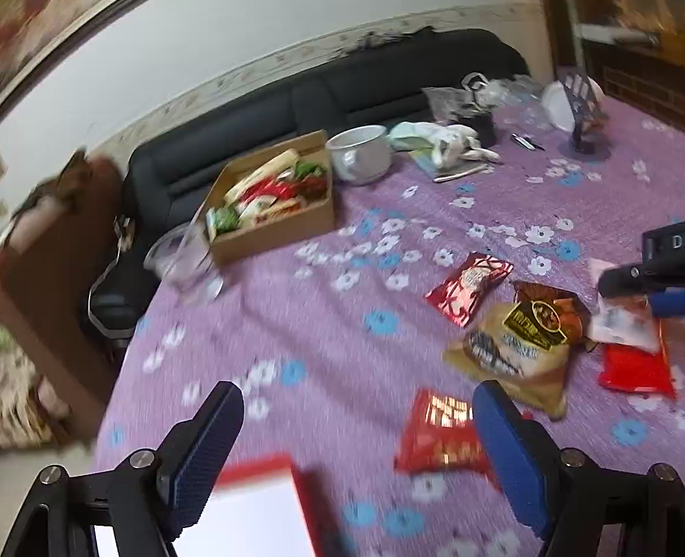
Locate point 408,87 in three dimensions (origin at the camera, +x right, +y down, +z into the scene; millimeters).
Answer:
(261, -776, 1278)

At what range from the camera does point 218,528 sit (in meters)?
0.177

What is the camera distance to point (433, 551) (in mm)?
144

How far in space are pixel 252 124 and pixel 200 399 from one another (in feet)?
4.219

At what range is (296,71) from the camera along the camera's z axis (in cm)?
141.8

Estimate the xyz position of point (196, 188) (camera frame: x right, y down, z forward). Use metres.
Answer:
(-0.609, -0.378, 1.372)

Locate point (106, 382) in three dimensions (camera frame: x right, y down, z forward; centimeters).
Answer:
(-91.9, 39.1, 111.5)

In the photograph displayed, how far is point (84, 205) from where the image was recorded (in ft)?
3.787

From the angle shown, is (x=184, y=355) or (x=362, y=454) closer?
(x=362, y=454)

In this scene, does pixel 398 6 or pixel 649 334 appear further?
pixel 398 6

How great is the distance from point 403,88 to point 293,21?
0.606 meters

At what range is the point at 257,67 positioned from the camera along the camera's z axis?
1385 millimetres

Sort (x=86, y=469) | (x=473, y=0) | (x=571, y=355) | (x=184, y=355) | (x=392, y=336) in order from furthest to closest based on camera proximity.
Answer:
(x=473, y=0), (x=86, y=469), (x=184, y=355), (x=392, y=336), (x=571, y=355)

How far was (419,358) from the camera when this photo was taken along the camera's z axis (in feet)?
0.811

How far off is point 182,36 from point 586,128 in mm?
1630

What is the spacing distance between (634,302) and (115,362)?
1.491 meters

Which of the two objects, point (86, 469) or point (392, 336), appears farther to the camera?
point (86, 469)

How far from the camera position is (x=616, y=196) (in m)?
0.309

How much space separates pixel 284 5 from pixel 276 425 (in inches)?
65.73

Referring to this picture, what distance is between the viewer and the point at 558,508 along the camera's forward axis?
0.054m

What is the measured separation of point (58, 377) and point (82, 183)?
74.8 cm

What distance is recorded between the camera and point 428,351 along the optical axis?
0.250 m

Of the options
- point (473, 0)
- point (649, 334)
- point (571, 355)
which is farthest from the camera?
point (473, 0)
